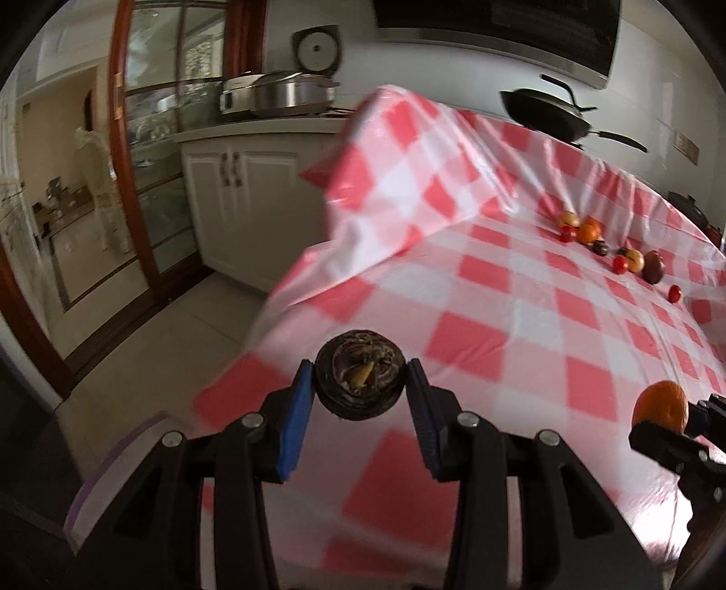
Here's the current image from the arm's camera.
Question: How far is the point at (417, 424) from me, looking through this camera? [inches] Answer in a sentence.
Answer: The point at (417, 424) sits about 3.7 in away.

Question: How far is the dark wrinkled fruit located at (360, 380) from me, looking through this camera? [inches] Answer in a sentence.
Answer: The dark wrinkled fruit located at (360, 380) sits about 4.2 in away.

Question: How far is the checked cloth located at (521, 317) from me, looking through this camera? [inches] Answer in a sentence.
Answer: The checked cloth located at (521, 317) sits about 8.5 in away.

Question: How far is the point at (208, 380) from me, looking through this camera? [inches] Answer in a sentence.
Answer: The point at (208, 380) sits about 35.6 in away.

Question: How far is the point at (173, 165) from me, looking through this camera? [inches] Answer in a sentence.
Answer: The point at (173, 165) sits about 41.4 in away.

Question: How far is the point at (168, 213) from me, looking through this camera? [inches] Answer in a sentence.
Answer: The point at (168, 213) sits about 44.7 in away.

